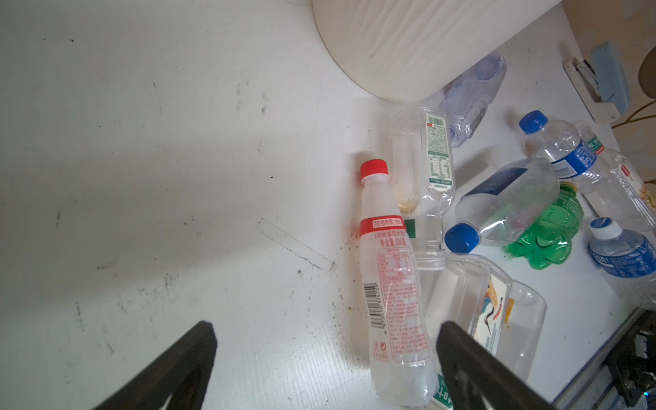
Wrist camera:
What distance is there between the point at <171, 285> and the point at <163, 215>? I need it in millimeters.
54 mm
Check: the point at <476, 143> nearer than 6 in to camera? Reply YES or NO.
NO
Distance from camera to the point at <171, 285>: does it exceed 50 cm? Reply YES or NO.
NO
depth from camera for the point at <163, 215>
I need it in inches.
8 in
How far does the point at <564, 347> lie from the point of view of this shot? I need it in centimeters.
33 cm
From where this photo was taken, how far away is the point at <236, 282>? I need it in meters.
0.20 m
